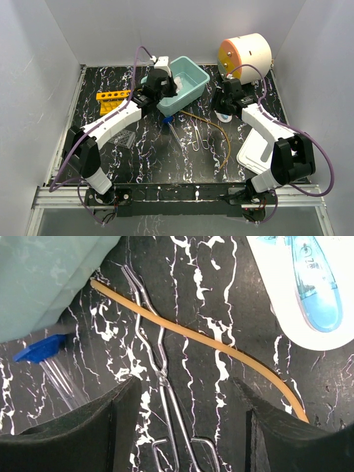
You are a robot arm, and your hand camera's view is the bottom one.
The tubing located at <211, 344> has a depth from the camera of two hundred fifty-three millimetres.
In the gripper's forward direction, the gap from the tips to the tube located at <45, 350> measures one hundred eight millimetres.
Horizontally, the tubing located at <211, 344> is offset from the gripper to the right.
The side-to-side move that centers the gripper on the tube located at <45, 350> is one hundred fifty-six millimetres left.
